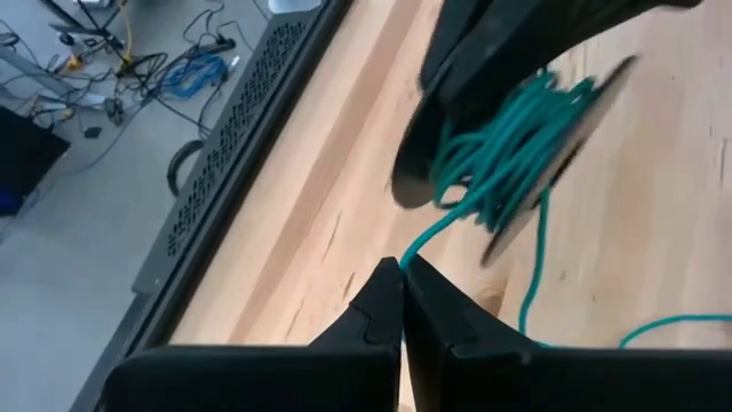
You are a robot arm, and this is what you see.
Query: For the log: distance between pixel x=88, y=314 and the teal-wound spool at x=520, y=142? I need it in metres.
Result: 1.736
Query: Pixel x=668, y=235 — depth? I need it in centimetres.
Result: 21.1
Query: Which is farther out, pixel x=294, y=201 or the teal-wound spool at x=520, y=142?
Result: pixel x=294, y=201
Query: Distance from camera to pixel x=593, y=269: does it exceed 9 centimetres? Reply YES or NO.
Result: YES.
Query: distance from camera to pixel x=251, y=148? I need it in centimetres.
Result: 32.4
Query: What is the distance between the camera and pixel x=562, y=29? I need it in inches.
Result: 3.5
